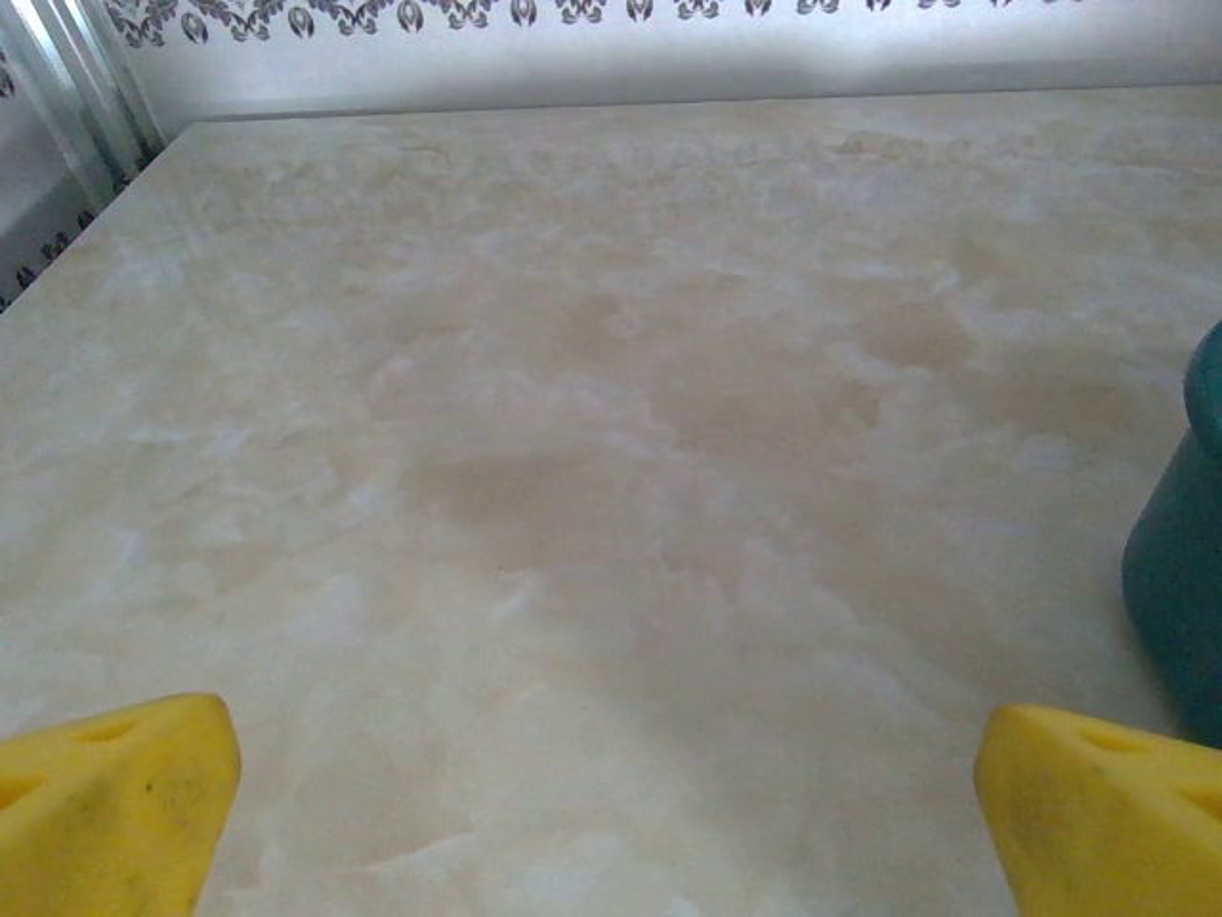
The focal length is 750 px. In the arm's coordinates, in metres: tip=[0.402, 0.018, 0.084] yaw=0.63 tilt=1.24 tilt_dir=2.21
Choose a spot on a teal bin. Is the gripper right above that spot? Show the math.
Teal bin: at (1173, 553)
Where the gripper would land: (613, 902)
Gap right in the picture ≈ 0.110 m
Gap up in the picture ≈ 0.049 m
Picture right, in the arm's axes = (cos(yaw), sin(yaw)) = (cos(0.63), sin(0.63)) = (0.808, 0.589)
Picture up, in the arm's axes = (-sin(yaw), cos(yaw)) = (-0.589, 0.808)
Move = gap right × picture right + gap up × picture up = 0.110 × (0.808, 0.589) + 0.049 × (-0.589, 0.808) = (0.060, 0.104) m
New position = tip + move = (0.402, 0.018) + (0.060, 0.104) = (0.462, 0.122) m
Length of the move = √(0.060² + 0.104²) = 0.120 m
Lined up (within 0.02 m)? 0.120 ≥ 0.02, so no
